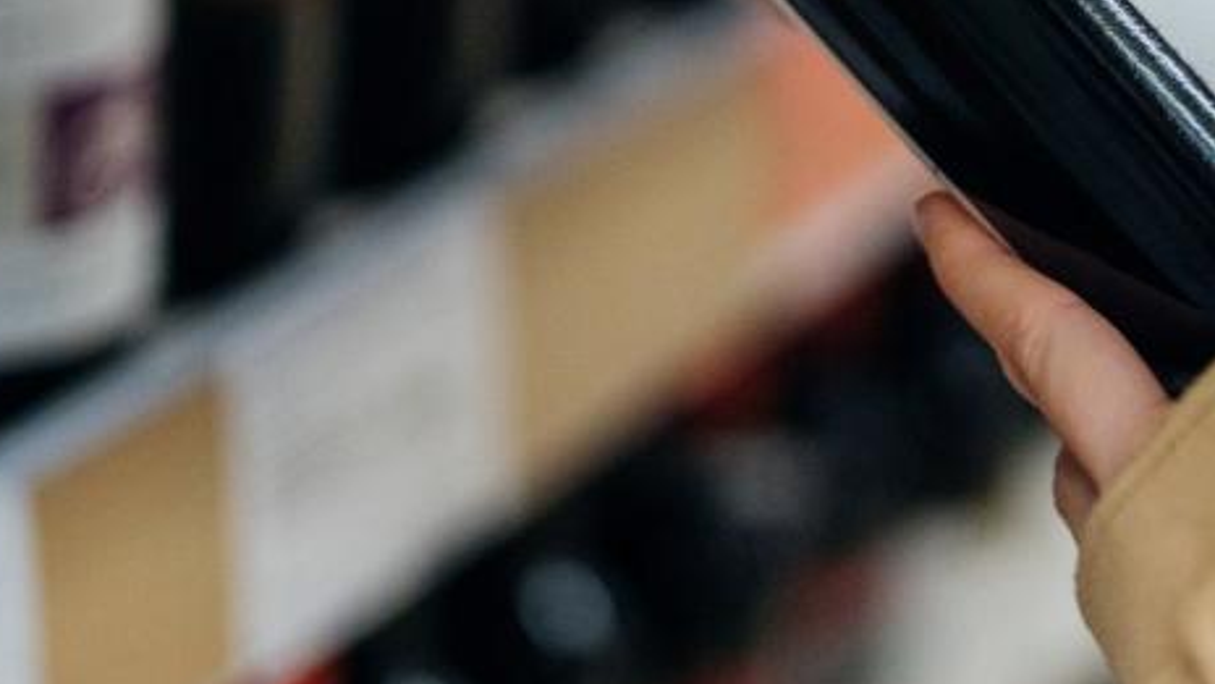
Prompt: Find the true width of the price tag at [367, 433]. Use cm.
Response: My estimate is 6.6 centimetres.

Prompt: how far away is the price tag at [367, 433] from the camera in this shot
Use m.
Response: 1.000 metres.

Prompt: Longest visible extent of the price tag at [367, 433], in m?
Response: My estimate is 0.106 metres.

